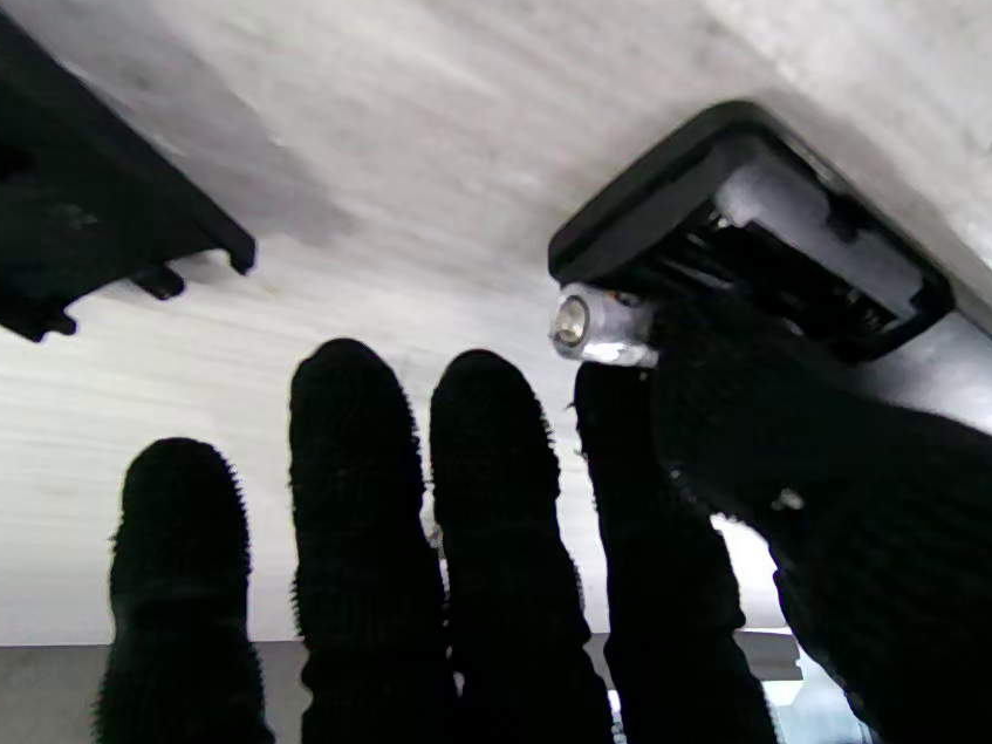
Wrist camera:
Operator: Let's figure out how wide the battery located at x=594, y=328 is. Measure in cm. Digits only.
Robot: 1.4
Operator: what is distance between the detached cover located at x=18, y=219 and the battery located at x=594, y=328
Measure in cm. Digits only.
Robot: 7.2
